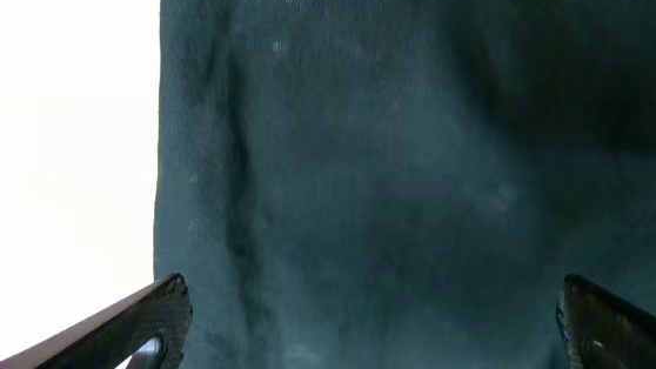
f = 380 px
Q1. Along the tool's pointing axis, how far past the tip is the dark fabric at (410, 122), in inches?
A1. 2.1 in.

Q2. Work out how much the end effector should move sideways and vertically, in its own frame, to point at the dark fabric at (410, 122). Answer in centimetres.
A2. 1.2 cm to the right, 2.5 cm up.

